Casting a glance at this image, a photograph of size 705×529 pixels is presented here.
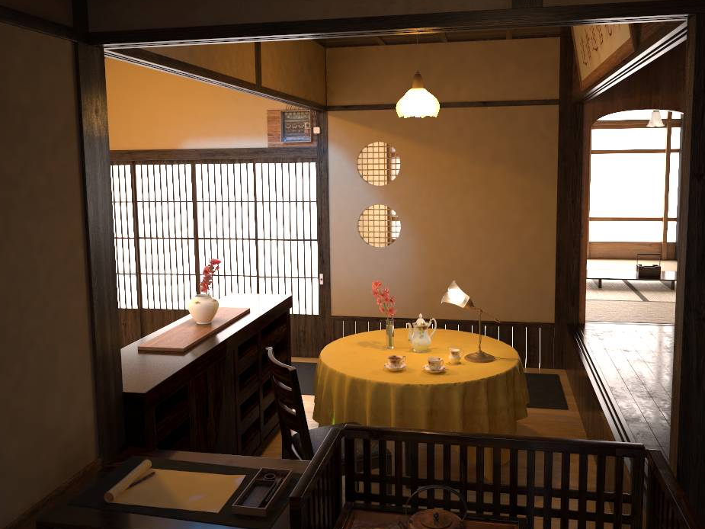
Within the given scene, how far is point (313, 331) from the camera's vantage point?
6.82 meters

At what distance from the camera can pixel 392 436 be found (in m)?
2.61

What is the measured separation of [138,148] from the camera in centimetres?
690

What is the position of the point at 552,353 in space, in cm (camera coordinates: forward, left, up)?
(634, -187, -83)

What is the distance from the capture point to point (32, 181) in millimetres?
2402

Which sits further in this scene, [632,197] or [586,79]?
[632,197]

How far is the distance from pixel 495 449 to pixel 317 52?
4.47m

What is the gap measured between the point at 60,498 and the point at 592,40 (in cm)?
389

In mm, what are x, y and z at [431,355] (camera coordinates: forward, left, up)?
(4443, -514, -595)

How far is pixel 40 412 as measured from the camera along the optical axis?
2.49m

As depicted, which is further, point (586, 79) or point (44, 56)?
point (586, 79)

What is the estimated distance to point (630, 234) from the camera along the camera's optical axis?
14.0 m

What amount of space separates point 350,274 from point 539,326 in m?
1.86

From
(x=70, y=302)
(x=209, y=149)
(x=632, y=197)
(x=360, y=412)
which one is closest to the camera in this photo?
(x=70, y=302)

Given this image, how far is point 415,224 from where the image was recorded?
6429mm

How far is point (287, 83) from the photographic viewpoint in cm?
524

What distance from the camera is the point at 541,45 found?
5.95 m

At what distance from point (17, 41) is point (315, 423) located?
3570mm

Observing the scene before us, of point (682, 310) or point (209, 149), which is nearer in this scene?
point (682, 310)

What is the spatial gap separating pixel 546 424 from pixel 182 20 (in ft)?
12.7

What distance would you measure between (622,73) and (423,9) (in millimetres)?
1902

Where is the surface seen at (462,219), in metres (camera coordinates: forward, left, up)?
(6.33, -1.03, 0.43)

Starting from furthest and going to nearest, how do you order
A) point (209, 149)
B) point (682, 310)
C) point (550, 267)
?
point (209, 149)
point (550, 267)
point (682, 310)
